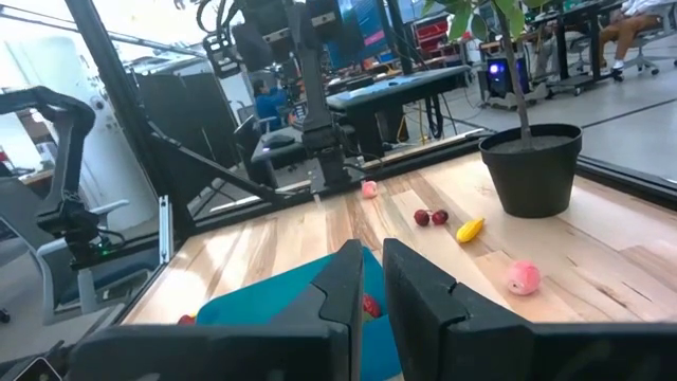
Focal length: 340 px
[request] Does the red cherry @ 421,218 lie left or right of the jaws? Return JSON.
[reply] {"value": "right"}
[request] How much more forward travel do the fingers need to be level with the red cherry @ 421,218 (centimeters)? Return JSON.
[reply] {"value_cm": 37.1}
